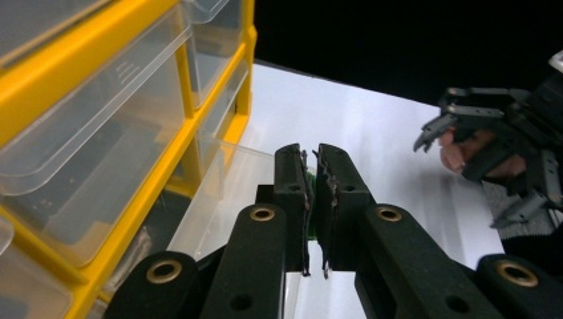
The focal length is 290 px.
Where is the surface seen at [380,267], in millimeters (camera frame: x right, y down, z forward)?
(22, 24, 64)

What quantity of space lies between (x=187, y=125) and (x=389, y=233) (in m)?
0.174

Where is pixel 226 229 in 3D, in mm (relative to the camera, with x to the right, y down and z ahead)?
(-55, 69, 288)

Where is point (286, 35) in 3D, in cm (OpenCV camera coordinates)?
(1.0, -27.9, 64.3)

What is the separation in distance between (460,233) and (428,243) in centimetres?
31.7

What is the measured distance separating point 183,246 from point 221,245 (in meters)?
0.081

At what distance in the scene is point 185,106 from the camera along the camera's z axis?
200 mm

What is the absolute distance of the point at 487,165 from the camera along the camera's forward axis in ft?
1.019

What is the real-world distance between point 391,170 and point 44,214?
349 millimetres

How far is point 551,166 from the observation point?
0.236 meters

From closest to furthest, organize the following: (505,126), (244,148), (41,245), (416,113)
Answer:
(41,245)
(244,148)
(505,126)
(416,113)

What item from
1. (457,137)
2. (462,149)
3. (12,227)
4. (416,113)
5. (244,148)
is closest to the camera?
(12,227)

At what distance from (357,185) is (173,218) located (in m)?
0.250

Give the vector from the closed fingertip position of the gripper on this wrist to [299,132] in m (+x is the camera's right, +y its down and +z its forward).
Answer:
(0.014, -0.045, 0.279)

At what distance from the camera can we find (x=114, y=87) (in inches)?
4.48

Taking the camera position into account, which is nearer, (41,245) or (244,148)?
(41,245)

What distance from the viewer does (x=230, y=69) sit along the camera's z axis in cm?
26.6

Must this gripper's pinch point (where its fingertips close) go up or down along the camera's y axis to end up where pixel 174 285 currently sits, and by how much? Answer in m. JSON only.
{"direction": "down", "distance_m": 0.016}

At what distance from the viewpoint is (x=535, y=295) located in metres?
0.051

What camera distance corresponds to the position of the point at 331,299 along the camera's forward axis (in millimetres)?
260

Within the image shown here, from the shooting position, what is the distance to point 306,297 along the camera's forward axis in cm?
25.8

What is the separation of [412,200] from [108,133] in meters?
0.324

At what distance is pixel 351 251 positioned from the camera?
84 millimetres

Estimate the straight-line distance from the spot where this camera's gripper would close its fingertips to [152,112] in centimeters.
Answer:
10.0

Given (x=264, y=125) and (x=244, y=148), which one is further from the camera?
(x=264, y=125)

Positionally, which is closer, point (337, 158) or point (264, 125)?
point (337, 158)

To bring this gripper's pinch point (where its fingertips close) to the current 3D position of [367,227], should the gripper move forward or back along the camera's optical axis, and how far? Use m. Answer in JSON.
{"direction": "back", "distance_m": 0.041}
